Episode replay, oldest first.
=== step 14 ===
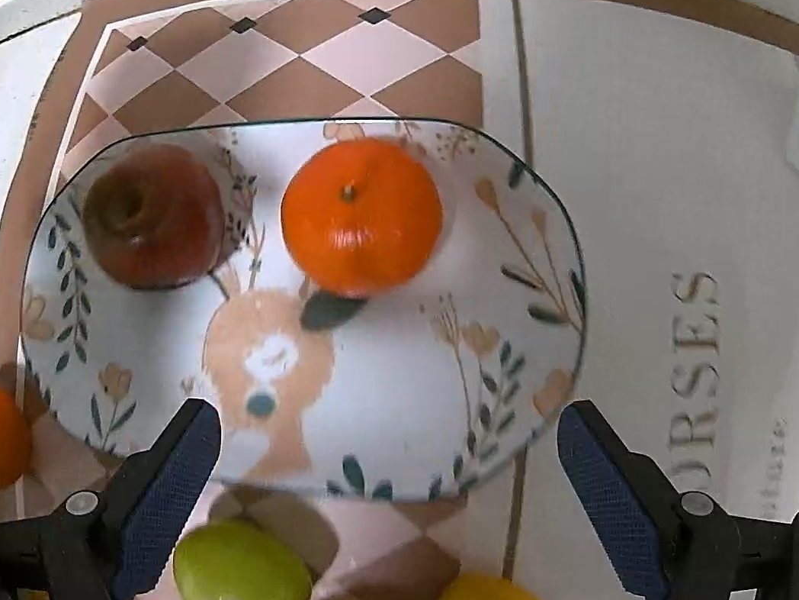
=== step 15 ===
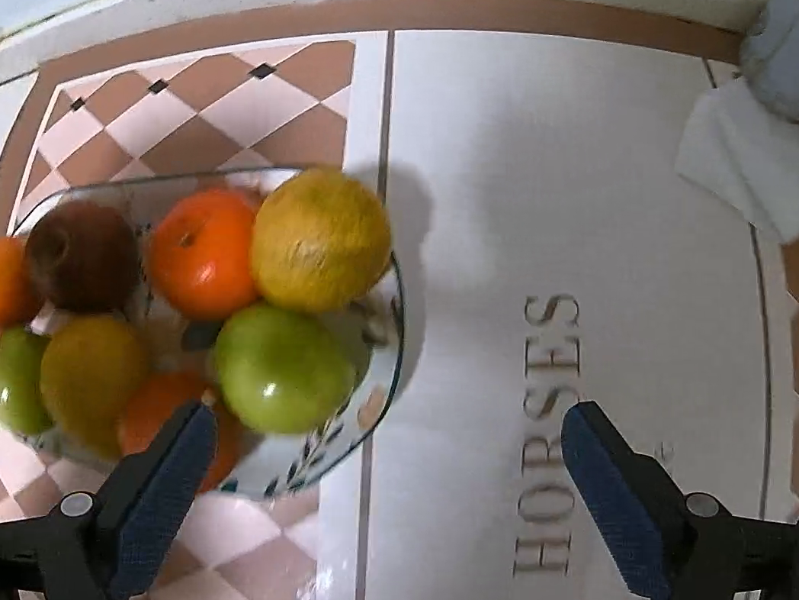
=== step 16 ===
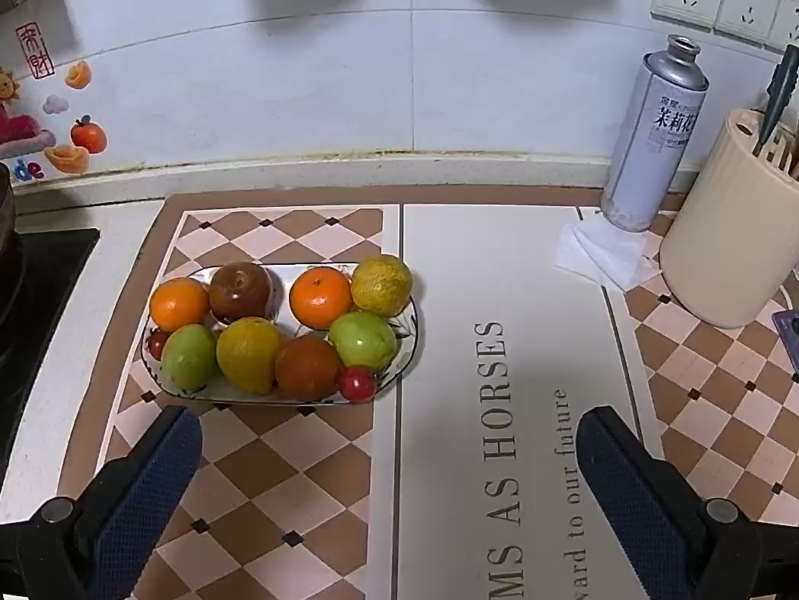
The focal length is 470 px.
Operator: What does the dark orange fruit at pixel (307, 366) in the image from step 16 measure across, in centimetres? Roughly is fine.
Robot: Just about 5 cm.
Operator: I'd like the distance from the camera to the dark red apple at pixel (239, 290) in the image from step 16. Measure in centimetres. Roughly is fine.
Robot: It's roughly 42 cm from the lens.
